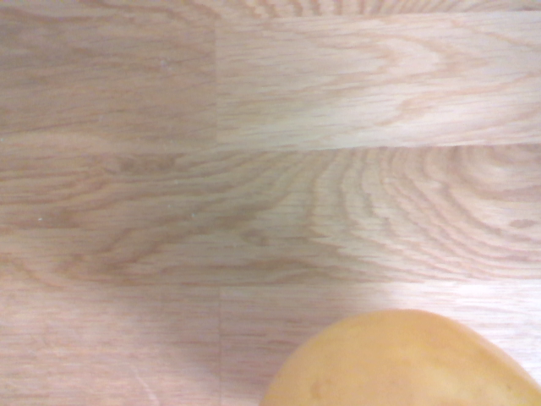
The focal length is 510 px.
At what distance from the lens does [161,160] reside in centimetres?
18.6

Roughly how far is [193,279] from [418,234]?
82 millimetres

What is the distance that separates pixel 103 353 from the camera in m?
0.187

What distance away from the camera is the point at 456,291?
0.184 metres

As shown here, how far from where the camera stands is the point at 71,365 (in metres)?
0.187

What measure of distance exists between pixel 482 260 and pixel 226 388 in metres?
0.102

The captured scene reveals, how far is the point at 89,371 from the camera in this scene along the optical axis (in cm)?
18.7

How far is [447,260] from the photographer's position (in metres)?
0.184

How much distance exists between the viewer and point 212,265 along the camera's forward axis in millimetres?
186

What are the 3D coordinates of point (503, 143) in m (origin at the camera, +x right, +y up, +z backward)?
(0.082, 0.019, -0.183)

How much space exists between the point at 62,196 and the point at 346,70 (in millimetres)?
112

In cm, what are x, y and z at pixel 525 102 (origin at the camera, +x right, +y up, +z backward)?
(9.0, 3.4, -18.3)

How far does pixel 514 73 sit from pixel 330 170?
2.89 inches

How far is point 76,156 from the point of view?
18.7 cm

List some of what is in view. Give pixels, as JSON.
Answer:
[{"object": "pear", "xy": [406, 364]}]
